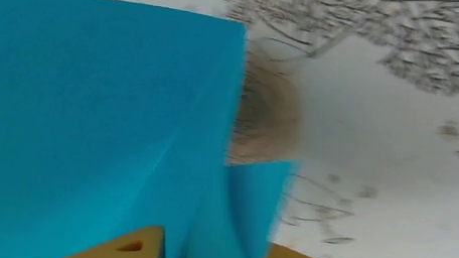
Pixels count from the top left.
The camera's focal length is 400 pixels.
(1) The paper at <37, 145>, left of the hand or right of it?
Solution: Left.
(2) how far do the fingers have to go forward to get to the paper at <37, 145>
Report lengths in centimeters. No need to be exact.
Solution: 2 cm.
